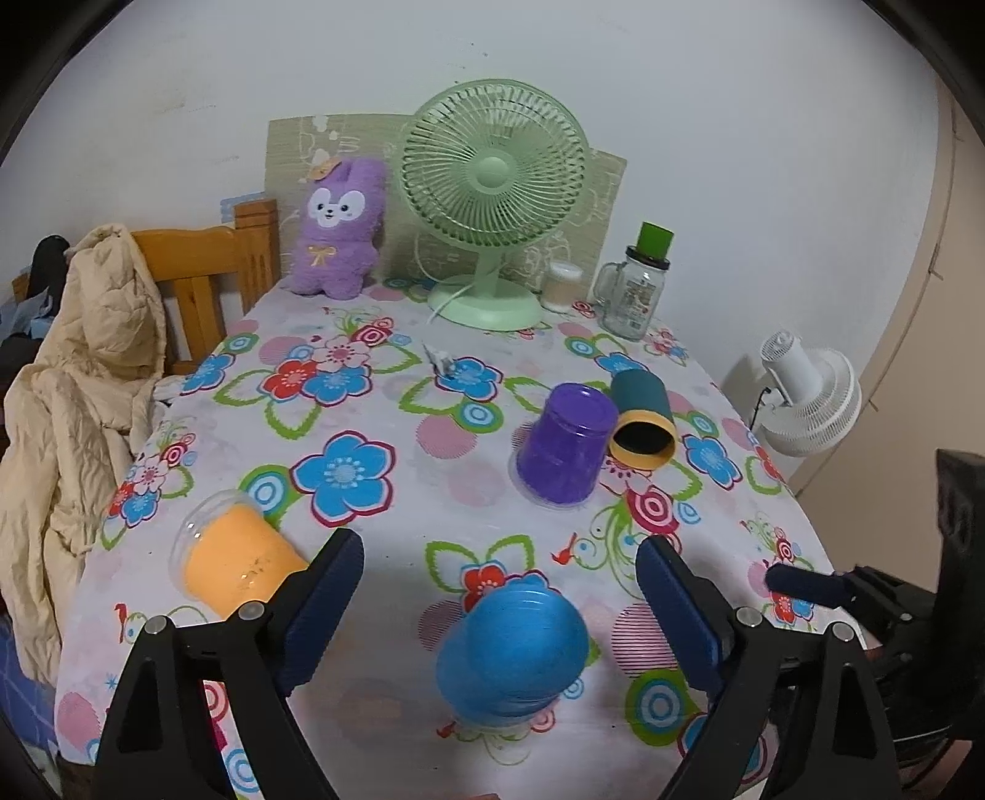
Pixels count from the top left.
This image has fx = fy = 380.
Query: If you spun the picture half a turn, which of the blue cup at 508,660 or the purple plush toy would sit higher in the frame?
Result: The blue cup.
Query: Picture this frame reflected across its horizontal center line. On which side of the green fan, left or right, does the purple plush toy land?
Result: Left.
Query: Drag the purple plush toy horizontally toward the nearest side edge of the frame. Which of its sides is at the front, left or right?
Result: Left.
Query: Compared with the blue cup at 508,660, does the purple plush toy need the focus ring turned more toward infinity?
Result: Yes.
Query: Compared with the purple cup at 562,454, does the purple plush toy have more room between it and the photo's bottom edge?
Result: Yes.
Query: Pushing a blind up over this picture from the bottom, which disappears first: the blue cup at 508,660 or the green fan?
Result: The blue cup.
